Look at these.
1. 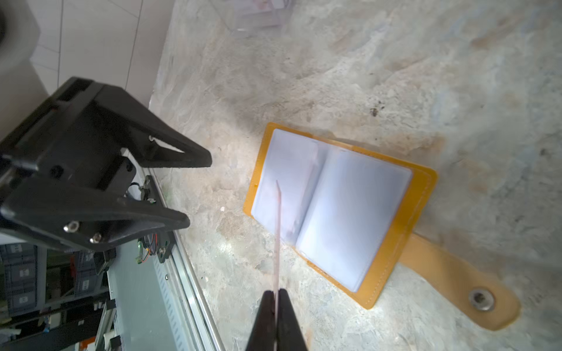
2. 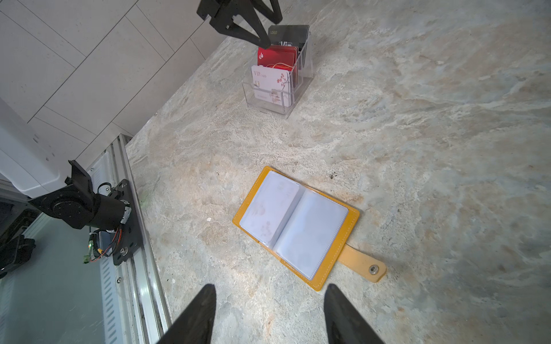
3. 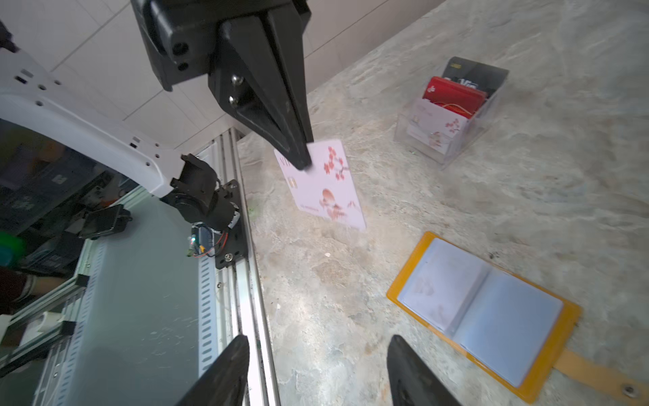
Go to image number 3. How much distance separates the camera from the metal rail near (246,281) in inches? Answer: I'd say 16.2 inches.
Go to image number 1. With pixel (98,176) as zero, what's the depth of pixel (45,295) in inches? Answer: It's 77.6 inches farther away.
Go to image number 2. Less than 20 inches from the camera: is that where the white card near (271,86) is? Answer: yes
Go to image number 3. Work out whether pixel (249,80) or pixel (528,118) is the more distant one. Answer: The more distant is pixel (528,118).
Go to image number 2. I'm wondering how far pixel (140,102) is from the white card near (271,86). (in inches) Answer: About 18.8 inches apart.
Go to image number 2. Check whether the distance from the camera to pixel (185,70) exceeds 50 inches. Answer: no
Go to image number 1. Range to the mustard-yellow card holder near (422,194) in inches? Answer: It's about 5.0 inches away.
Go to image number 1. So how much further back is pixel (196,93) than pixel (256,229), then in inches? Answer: The gap is 4.4 inches.
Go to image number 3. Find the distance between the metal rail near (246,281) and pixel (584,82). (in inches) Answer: ~23.3 inches
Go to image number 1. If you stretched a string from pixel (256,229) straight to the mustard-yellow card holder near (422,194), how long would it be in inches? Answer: Somewhere around 6.6 inches.
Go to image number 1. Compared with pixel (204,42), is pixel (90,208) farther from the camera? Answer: no
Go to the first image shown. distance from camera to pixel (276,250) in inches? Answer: It's about 7.9 inches away.
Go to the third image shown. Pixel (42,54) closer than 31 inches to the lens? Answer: yes
